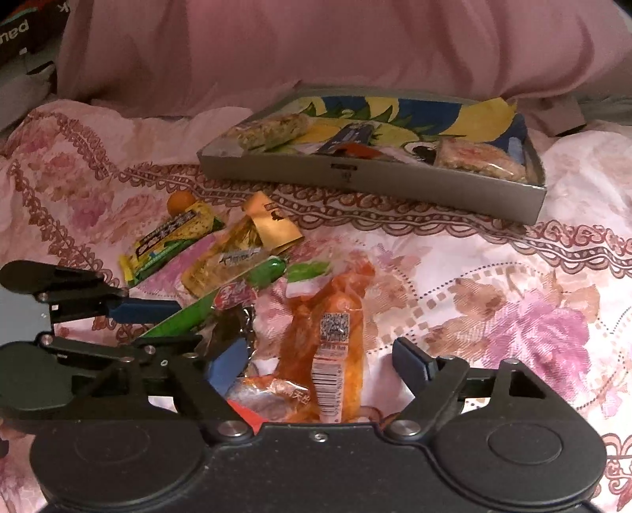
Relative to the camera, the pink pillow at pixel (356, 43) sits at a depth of 16.6 in.
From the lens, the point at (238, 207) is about 11.3 in away.
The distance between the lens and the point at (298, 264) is 8.7 in.
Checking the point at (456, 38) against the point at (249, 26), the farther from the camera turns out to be the point at (249, 26).
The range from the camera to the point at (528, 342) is 5.4 in.
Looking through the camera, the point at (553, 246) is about 7.2 in away.
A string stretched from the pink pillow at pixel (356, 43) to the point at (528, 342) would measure 21.5 in.
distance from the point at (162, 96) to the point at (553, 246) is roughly 38.1 in
